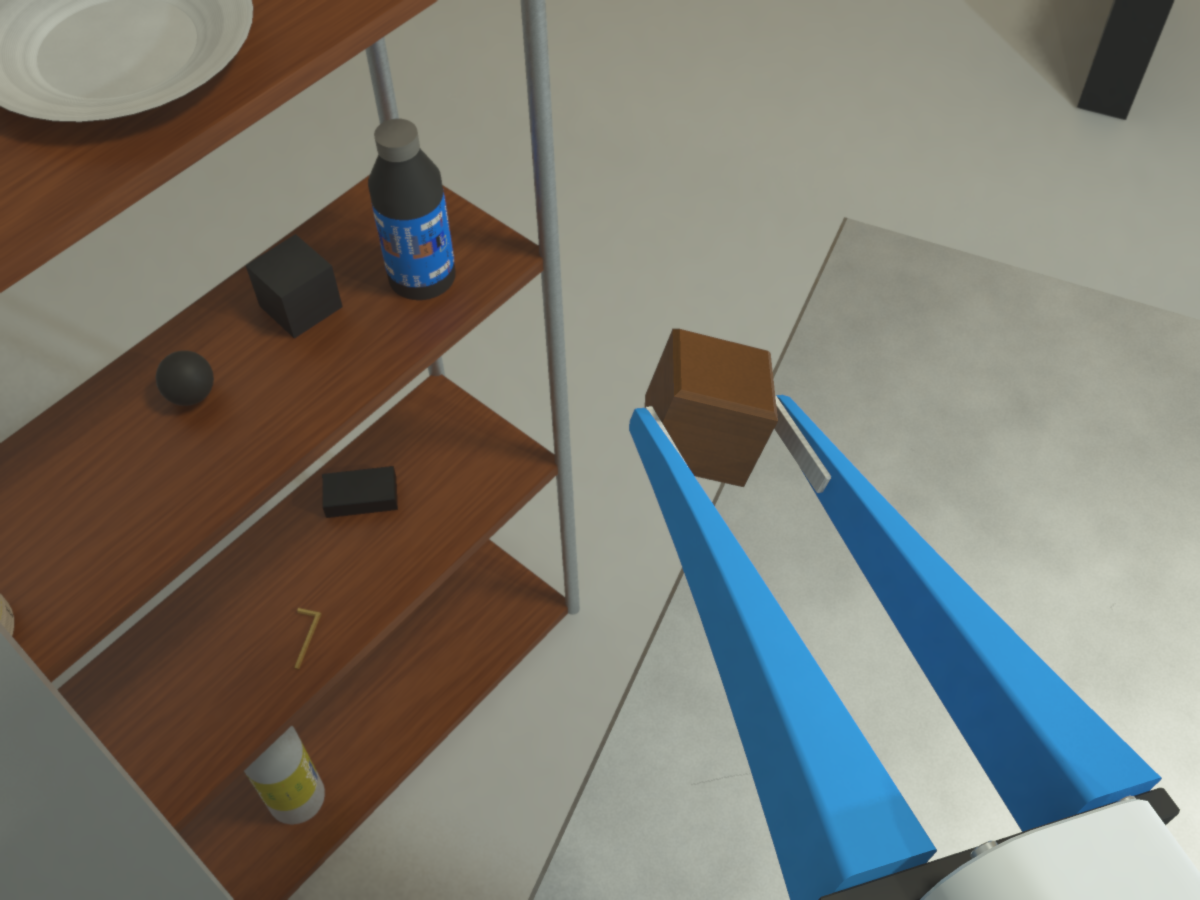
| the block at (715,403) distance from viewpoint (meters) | 0.293 |
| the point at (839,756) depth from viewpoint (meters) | 0.233 |
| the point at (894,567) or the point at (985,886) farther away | point at (894,567) |
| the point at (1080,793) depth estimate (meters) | 0.244 |
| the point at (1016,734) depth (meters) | 0.257 |
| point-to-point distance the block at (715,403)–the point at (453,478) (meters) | 0.966 |
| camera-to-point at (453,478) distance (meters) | 1.244 |
